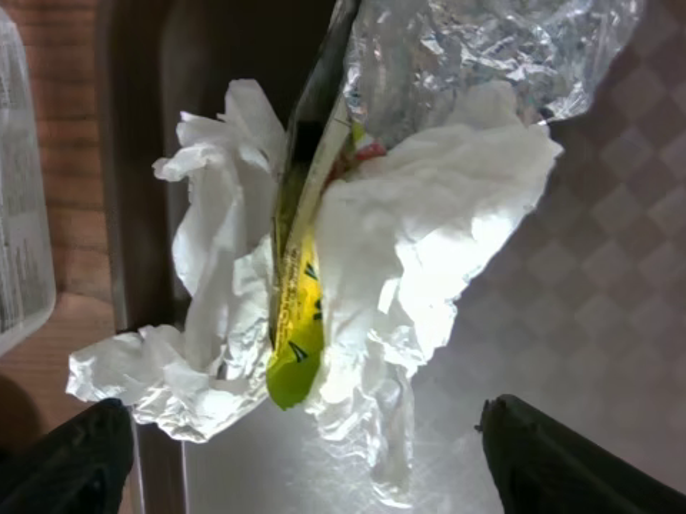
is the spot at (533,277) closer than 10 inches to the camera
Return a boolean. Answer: True
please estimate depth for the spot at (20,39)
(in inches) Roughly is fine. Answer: 5
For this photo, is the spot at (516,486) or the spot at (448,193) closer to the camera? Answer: spot at (516,486)
